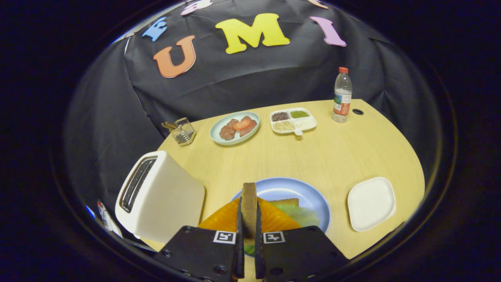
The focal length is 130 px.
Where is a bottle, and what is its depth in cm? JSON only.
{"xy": [343, 82], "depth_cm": 28.5}
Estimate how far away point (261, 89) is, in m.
0.655
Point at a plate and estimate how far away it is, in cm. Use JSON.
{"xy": [237, 116], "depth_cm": 55.1}
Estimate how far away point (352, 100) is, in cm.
50.2
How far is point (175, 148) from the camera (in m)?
0.504
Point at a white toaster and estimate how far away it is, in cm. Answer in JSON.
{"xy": [159, 204], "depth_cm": 13.9}
